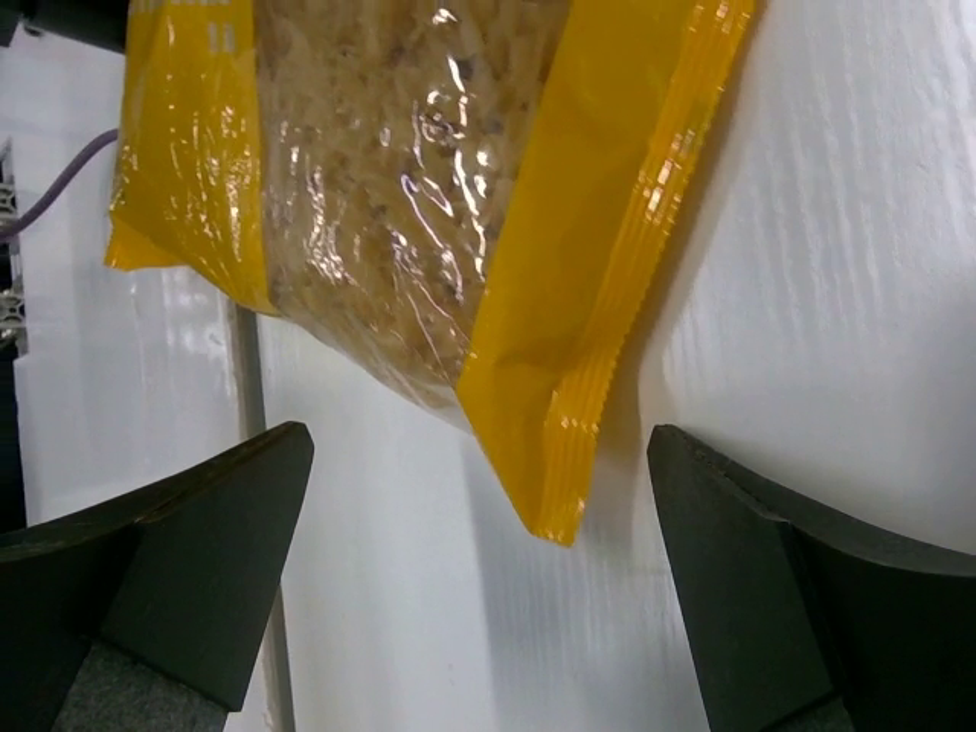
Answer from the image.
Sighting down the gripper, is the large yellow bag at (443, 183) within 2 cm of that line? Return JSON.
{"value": false}
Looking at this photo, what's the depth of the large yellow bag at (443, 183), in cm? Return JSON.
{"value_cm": 14.5}
